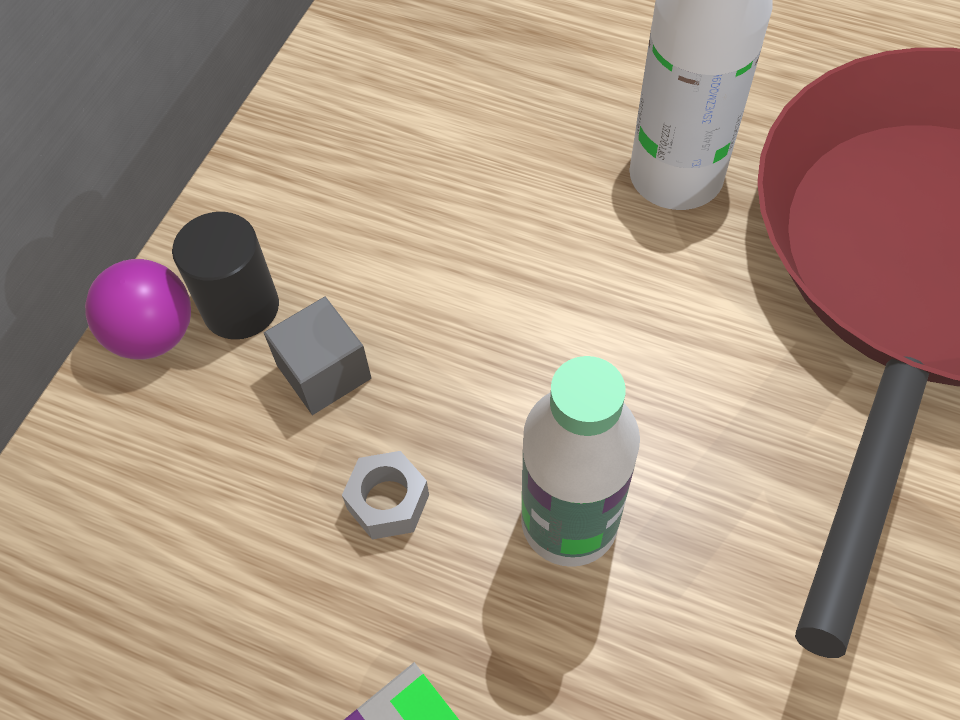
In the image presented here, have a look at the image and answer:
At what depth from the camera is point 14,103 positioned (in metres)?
0.625

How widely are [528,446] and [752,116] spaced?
34.1cm

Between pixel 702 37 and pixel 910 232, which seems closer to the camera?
pixel 702 37

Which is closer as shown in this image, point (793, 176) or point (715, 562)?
point (715, 562)

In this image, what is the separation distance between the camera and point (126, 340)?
561mm

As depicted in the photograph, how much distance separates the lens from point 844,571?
1.498 ft

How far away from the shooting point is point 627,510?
0.547m

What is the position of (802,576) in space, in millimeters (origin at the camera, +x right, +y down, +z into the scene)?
(165, 110, 527)

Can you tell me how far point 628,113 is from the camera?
2.238 feet

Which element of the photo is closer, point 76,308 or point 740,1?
point 740,1

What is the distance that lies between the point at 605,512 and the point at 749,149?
304 mm

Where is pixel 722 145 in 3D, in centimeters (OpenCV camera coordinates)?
(14.0, -12.4, 59.7)

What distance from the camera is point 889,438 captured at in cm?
50.4

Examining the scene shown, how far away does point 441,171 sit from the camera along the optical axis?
662 millimetres

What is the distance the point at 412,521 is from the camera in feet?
1.746

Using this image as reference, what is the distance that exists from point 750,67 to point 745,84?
12 mm

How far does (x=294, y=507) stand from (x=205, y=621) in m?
0.073
